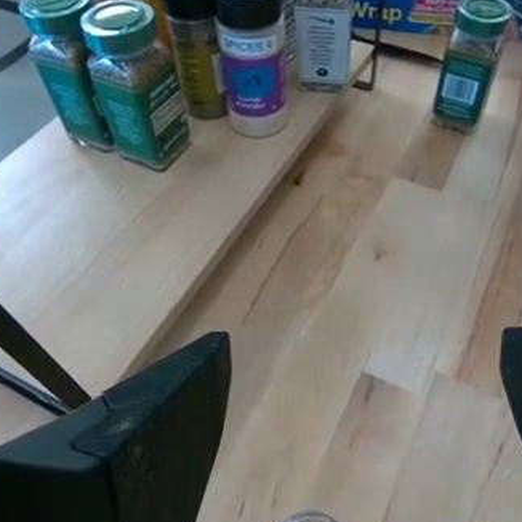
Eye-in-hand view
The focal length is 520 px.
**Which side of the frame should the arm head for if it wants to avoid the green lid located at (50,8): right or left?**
Right.

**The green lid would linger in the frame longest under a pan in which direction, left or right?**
Left.

